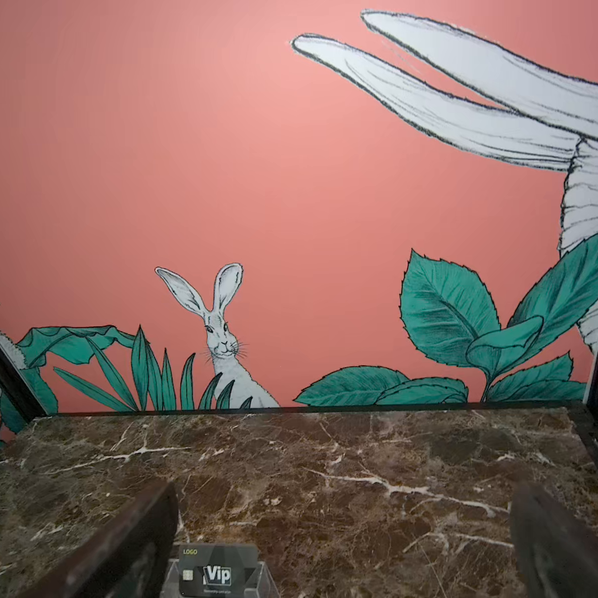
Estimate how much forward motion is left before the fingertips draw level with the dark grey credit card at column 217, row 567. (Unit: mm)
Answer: 127 mm.
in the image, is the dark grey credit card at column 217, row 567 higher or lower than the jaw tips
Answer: Lower.
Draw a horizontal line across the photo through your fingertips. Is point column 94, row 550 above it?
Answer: No.
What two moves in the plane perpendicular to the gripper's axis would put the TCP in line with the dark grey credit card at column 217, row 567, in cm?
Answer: 12.5 cm to the left, then 27.8 cm down.
